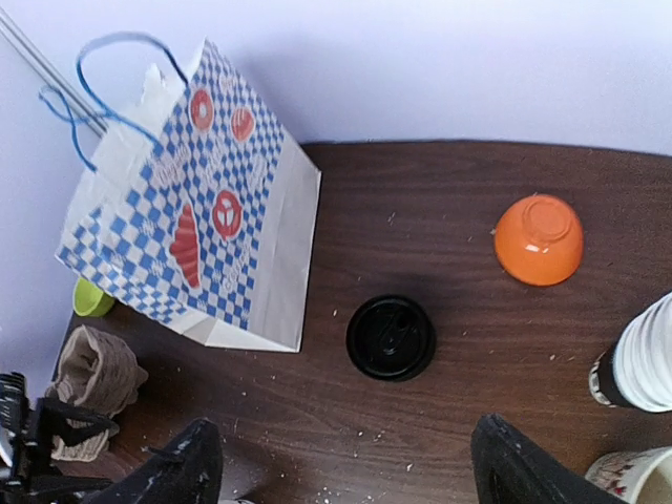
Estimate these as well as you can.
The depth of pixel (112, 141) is 12.0 inches.
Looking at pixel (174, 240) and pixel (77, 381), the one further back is pixel (77, 381).
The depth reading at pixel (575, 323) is 13.4 inches.
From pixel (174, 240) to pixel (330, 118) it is 14.4 inches.
